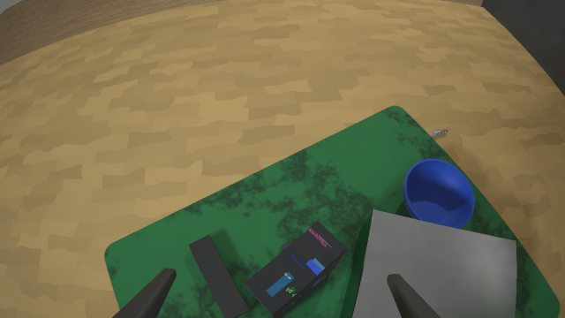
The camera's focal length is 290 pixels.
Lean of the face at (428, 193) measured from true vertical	90 degrees
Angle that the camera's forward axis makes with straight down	34 degrees
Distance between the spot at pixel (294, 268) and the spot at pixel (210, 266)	12.5 cm
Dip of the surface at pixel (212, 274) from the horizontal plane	0 degrees
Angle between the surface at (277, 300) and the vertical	90 degrees
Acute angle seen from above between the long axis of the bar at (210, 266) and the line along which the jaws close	58 degrees
